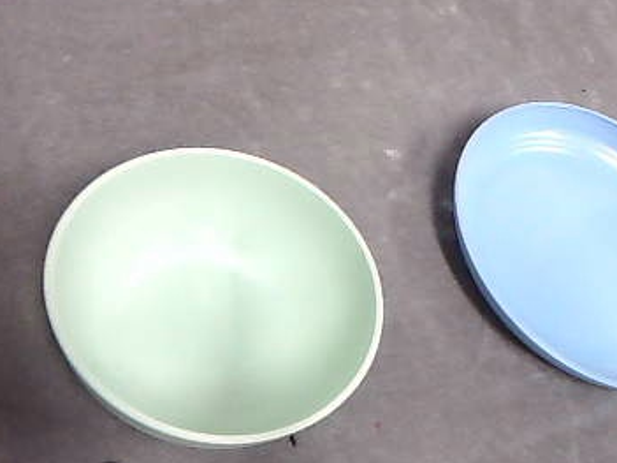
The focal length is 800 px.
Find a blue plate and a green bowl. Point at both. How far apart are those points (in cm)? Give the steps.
Blue plate: pixel (596, 250), depth ~ 49.7 cm
Green bowl: pixel (213, 300), depth ~ 38.8 cm
Gap across the image ~ 21.2 cm
Depth gap = 49.7 - 38.8 = 10.9 cm
Straight-line distance = sqrt(gap across the image**2 + depth gap**2) = sqrt(21.2**2 + 10.9**2) = 23.8 cm
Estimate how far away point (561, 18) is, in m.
0.608
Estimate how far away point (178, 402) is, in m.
0.342
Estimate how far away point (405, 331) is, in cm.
42.0
